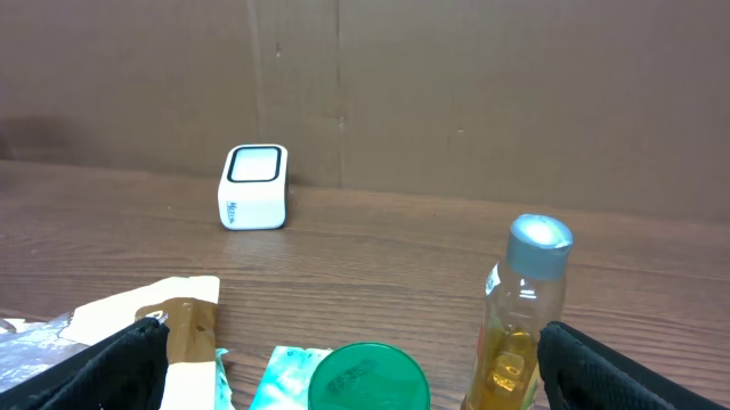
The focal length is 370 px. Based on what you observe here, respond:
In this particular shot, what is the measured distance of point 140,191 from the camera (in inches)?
25.16

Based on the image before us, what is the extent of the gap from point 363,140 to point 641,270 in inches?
16.46

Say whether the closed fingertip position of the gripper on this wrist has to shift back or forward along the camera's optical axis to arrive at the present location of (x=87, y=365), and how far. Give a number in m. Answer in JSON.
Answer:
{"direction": "back", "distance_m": 0.026}

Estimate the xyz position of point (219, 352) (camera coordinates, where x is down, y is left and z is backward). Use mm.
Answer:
(115, 110, -283)

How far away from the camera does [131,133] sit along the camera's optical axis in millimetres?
718

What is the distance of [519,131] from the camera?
0.56 m

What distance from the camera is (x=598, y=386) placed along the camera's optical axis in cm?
7.2

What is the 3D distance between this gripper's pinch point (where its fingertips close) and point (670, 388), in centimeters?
6.2

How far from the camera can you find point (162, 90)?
0.66 m

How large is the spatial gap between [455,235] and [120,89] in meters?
0.66

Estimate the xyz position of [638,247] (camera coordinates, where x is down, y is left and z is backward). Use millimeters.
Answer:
(58, -361, -478)

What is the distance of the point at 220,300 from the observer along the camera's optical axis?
0.39 m

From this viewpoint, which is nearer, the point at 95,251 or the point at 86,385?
the point at 86,385

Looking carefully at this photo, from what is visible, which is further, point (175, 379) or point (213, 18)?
point (213, 18)

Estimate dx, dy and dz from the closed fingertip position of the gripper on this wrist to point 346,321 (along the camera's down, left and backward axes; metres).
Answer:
(0.080, 0.015, -0.263)

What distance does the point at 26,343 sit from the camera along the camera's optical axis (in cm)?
27.4

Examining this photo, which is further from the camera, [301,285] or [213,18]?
[213,18]

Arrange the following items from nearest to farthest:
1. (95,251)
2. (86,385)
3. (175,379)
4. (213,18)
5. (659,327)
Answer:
(86,385) < (175,379) < (659,327) < (95,251) < (213,18)

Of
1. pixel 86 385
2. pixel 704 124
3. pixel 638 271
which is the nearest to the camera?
pixel 86 385

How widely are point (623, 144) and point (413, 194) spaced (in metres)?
0.32

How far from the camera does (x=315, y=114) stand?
61.5 cm

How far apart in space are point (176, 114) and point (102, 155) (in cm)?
22.0

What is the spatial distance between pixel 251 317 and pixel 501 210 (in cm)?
40.5

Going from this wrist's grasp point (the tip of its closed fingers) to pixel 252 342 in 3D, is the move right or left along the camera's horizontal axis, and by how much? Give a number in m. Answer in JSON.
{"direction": "left", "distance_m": 0.098}

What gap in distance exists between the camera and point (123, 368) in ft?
0.25

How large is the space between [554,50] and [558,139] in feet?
0.41

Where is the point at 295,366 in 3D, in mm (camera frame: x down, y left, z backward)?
(123, 50, -278)
